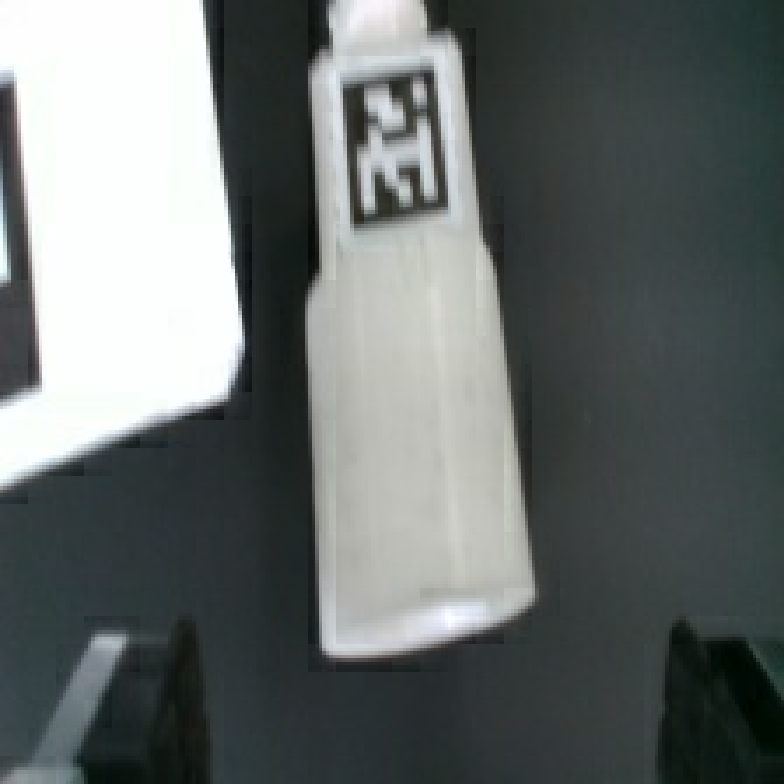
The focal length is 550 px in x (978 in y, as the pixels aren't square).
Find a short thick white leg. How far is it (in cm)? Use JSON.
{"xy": [411, 421], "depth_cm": 9.9}
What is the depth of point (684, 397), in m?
0.149
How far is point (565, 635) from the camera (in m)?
0.141
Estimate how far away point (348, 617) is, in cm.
9.8
